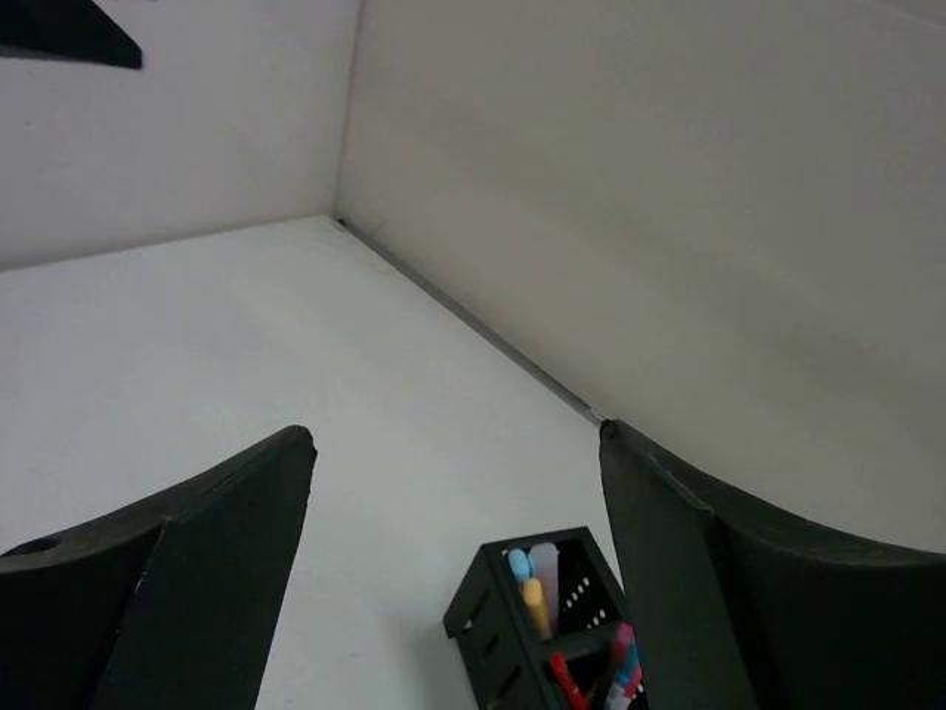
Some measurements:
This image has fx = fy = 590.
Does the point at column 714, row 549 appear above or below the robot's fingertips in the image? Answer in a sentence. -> The point at column 714, row 549 appears below the robot's fingertips in the image.
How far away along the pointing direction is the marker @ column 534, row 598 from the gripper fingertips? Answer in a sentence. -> Moving straight along its axis, the tool tip reaches the level of the marker @ column 534, row 598 after 6.3 centimetres.
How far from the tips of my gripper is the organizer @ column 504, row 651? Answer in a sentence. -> From the end effector fingertips to the organizer @ column 504, row 651 it is 34.5 centimetres.
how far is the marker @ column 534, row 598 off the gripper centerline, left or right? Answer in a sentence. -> Measured sideways from the fingers, the position of the marker @ column 534, row 598 is 5.0 centimetres right.
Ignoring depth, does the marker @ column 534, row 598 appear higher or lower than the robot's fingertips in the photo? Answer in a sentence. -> The marker @ column 534, row 598 is lower in the photo.
